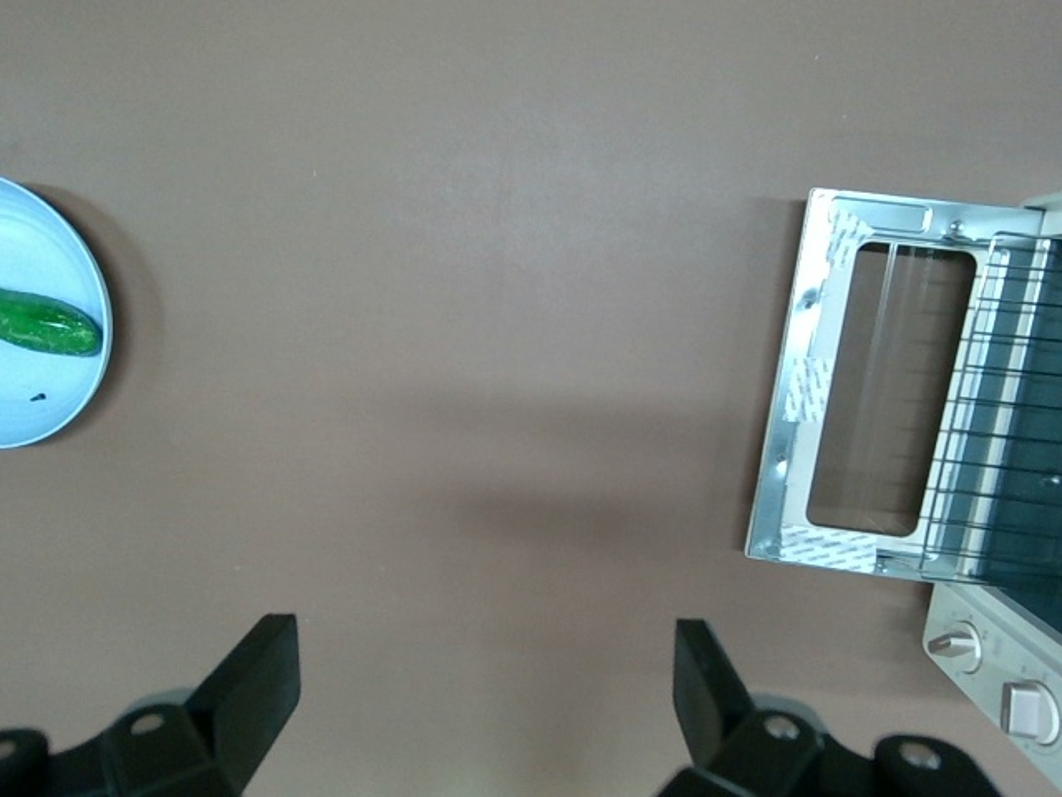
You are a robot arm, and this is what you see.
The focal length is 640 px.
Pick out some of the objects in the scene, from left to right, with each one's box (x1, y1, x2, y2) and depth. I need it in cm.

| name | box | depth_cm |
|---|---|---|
| green cucumber | [0, 289, 103, 357] | 51.2 |
| blue plate | [0, 178, 113, 448] | 52.9 |
| white toaster oven | [747, 189, 1062, 785] | 52.8 |

